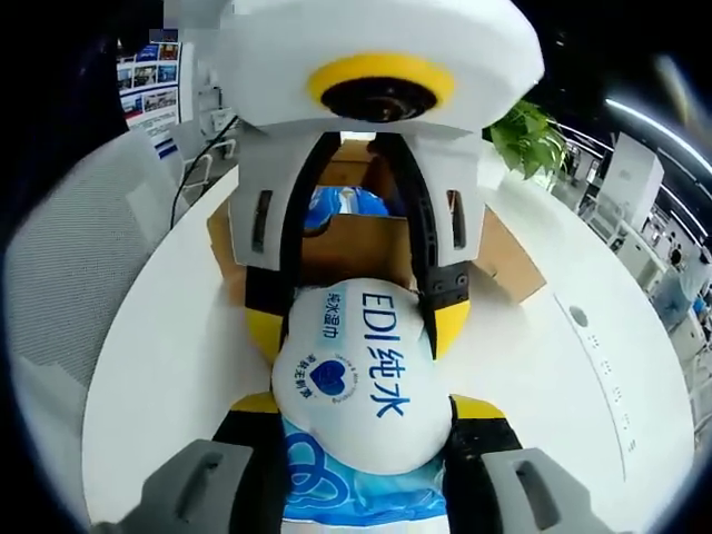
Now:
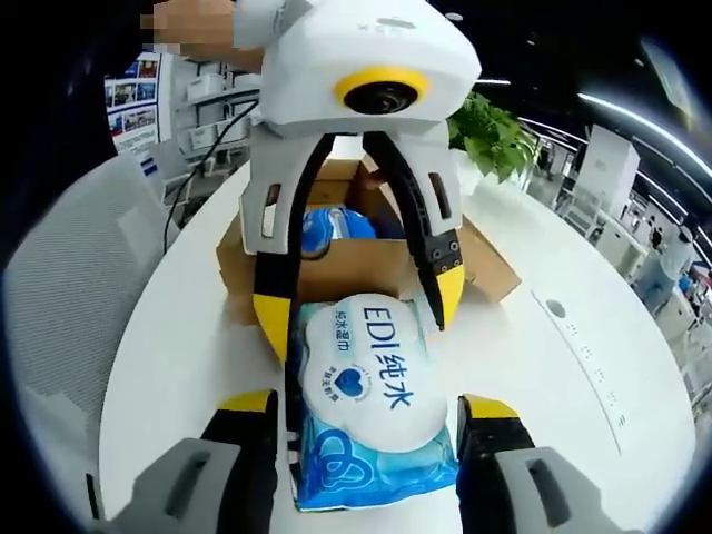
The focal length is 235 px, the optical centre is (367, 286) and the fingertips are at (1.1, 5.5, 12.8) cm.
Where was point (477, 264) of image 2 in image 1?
[500, 259]
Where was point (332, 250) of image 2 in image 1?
[334, 226]
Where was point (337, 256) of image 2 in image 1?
[342, 232]
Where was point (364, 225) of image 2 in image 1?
[377, 205]
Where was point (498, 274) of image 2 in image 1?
[522, 272]
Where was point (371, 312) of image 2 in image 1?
[370, 298]
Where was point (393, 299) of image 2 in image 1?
[399, 288]
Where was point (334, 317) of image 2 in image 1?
[325, 299]
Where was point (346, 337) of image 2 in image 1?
[335, 323]
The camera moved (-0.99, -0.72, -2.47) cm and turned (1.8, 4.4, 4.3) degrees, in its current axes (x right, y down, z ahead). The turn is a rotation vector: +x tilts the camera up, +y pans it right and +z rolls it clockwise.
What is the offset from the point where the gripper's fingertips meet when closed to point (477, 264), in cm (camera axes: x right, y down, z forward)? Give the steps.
In image 1: (500, 259)
Lens distortion: too large to triangulate
Estimated depth ≈ 19.8 cm
Right of the camera ≈ 10.1 cm
Down from the camera ≈ -2.0 cm
From the fingertips = (right, down, depth) - fingertips = (10.1, -2.0, 19.8) - (1.1, 5.5, 12.8) = (9.0, -7.5, 7.0) cm
Between the fingers? no
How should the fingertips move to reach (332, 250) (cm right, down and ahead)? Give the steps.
In image 1: (334, 226)
Lens distortion: small
With the camera's turn undone = (334, 226) rotated by (-1.8, -4.4, -4.3) degrees = (311, 236)
Shift in x = 311 - 332 = -21 px
Pixels from centre = 311 - 367 = -56 px
Depth = (focal length · move right - pixels from centre · move ahead) / shift = (235 · (-0.99) - (-56) · (-2.47)) / (-21) = (-232.65 - 138.32) / (-21) = -370.97 / (-21) = 17.7 cm
Right of the camera = (x - centre x) · depth / focal length = (332 - 367) · 17.7 / 235 = -2.6 cm
Down from the camera = (y - centre y) · depth / focal length = (250 - 286) · 17.7 / 235 = -2.7 cm
From the fingertips = (right, down, depth) - fingertips = (-2.6, -2.7, 17.7) - (1.1, 5.5, 12.8) = (-3.7, -8.2, 4.9) cm
Between the fingers? no
